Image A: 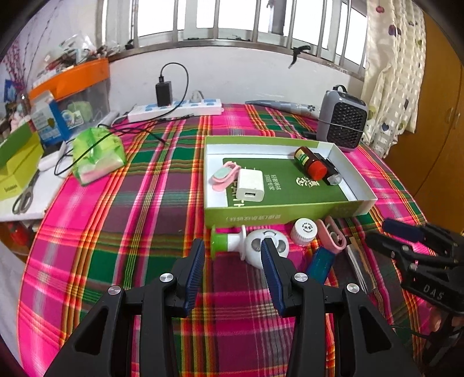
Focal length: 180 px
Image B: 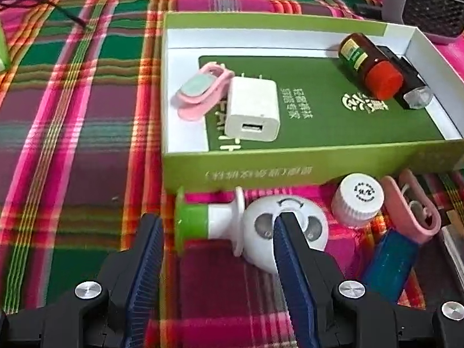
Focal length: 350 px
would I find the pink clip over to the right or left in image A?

Right

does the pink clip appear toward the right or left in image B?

Right

